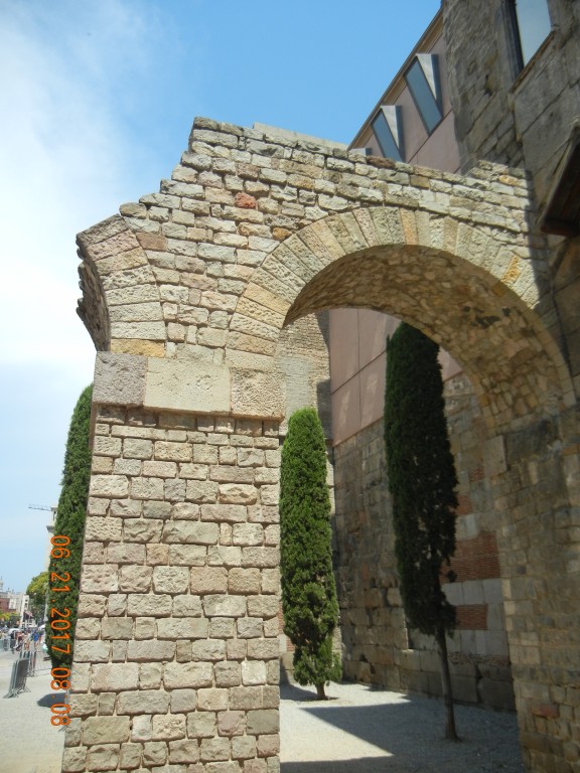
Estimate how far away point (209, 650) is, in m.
4.779
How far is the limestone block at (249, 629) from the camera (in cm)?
522.9
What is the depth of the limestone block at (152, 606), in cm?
482.2
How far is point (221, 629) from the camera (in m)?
5.278
